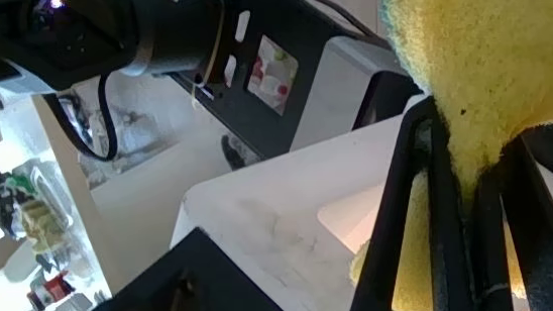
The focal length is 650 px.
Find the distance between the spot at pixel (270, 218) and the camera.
31.3 centimetres.

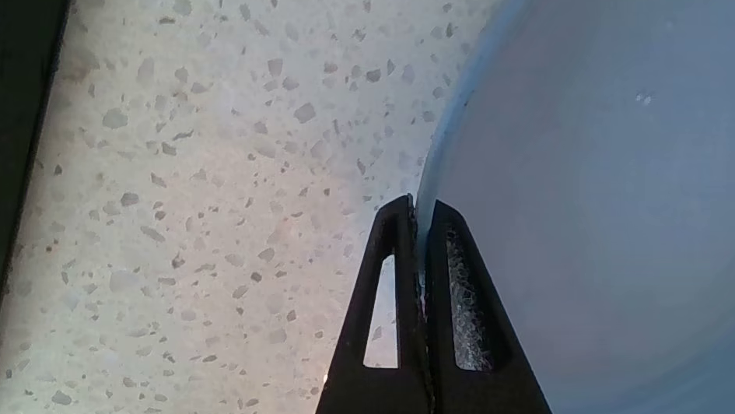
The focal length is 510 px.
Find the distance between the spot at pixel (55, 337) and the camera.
11.3 centimetres.

